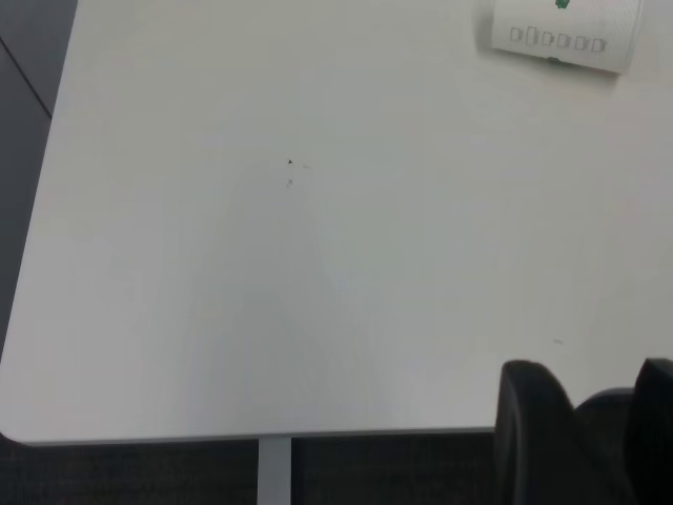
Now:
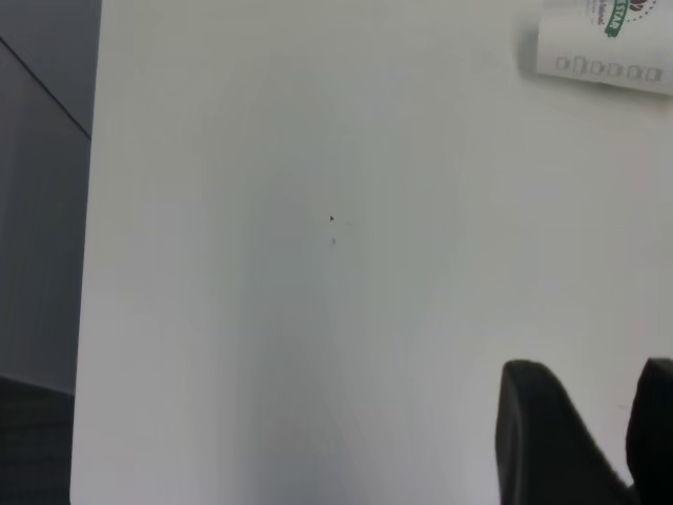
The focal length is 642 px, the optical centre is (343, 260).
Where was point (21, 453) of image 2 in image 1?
out of view
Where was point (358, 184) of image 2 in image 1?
[319, 134]
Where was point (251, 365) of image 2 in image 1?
[198, 291]
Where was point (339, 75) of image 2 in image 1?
[308, 39]
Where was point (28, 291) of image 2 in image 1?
out of view
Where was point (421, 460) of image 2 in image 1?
[361, 386]
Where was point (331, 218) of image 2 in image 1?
[289, 161]
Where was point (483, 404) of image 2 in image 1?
[426, 336]
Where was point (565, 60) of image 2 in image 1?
[518, 31]
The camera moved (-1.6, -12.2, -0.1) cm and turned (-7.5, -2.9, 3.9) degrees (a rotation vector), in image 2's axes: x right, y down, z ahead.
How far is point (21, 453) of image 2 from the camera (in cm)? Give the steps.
Match in image 1: out of view, so can't triangulate
Estimated depth: about 140.8 cm
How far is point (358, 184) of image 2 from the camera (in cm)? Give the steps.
Match in image 1: (319, 134)
Lens distortion: small
Corrected for the turn = (319, 134) rotated by (7.5, 2.9, -3.9) degrees = (340, 45)
Disparity in y = 45 - 184 = -139 px
Pixels from centre = 45 - 260 = -215 px
Depth = (focal length * move down - pixels from centre * move ahead) / disparity = (642 * (-12.2) - (-215) * (-0.1)) / (-139) = (-7832.4 - 21.5) / (-139) = -7853.9 / (-139) = 56.5 cm
